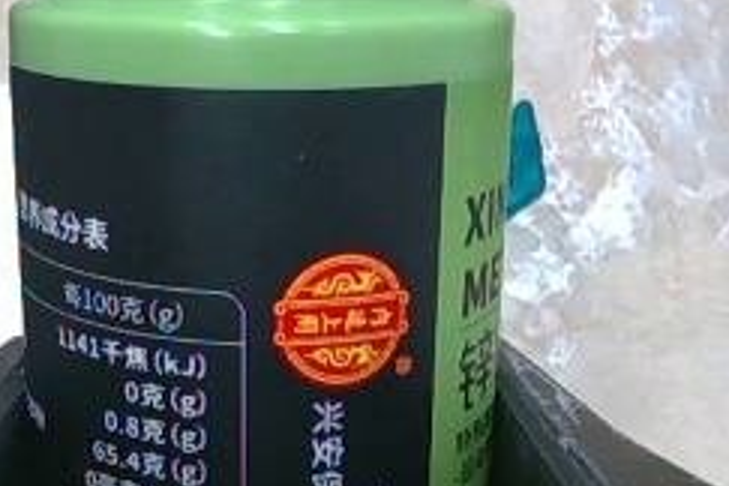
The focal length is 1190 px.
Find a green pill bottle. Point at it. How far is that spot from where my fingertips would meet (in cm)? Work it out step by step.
Where the fingertips would meet: pixel (264, 364), depth ≈ 14.9 cm
Green pill bottle: pixel (262, 52), depth ≈ 9.4 cm
Ahead = object depth - fingertip depth = 9.4 - 14.9 = -5.5 cm
Right of the fingertips ≈ 0.0 cm
Down from the fingertips ≈ -3.1 cm
Total distance = √(ahead² + right² + down²) = √((-5.5)² + 0.0² + (-3.1)²) = 6.3 cm
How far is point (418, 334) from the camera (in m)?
0.104
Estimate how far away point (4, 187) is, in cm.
38.3
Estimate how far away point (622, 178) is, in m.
0.375
